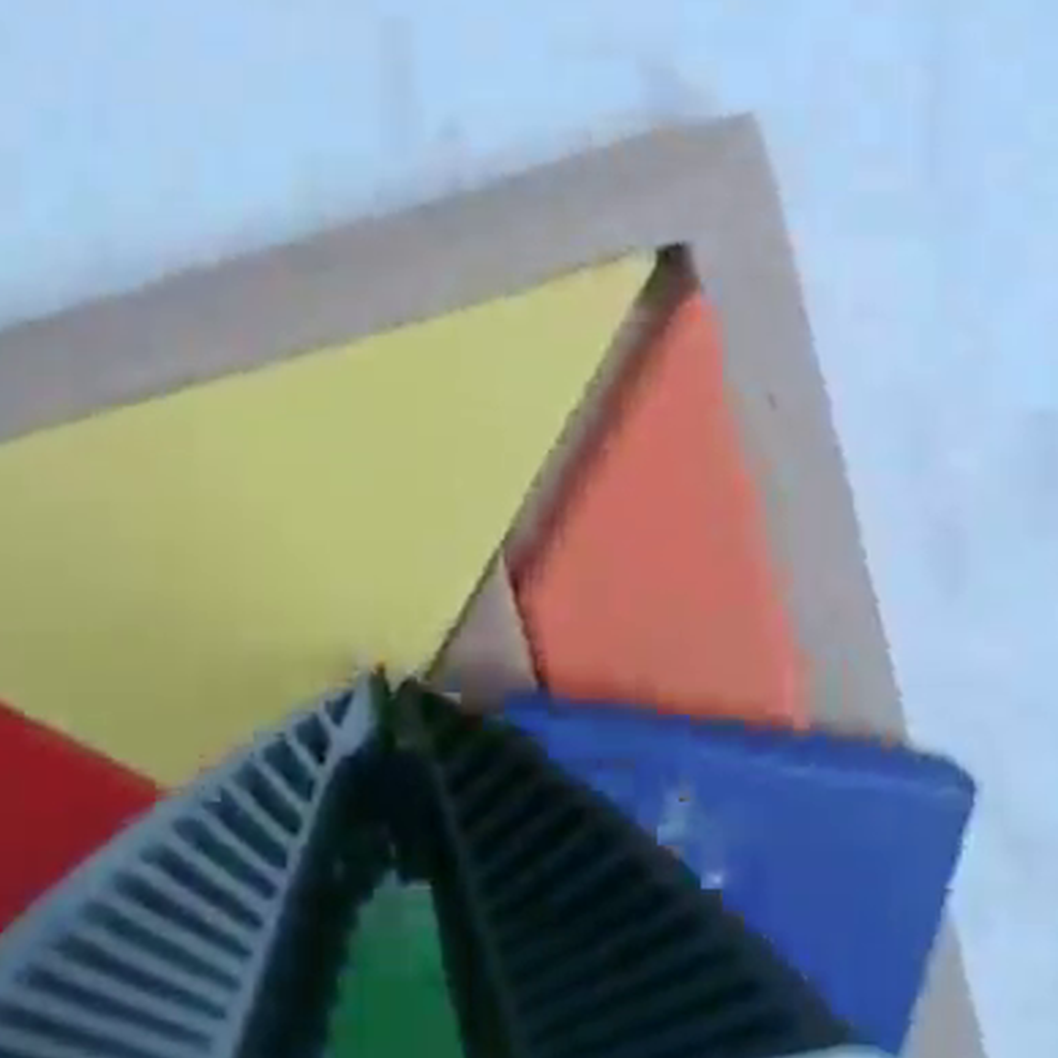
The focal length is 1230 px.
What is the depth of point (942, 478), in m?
0.131
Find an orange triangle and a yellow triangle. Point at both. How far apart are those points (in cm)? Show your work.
Orange triangle: pixel (653, 590), depth ≈ 12.1 cm
Yellow triangle: pixel (173, 565), depth ≈ 11.8 cm
Difference in the image plane ≈ 4.7 cm
Depth difference = 12.1 - 11.8 = 0.3 cm
Total distance = √(difference in the image plane² + depth difference²) = √(4.7² + 0.3²) = 4.7 cm
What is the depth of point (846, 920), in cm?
12.3
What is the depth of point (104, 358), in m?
0.117
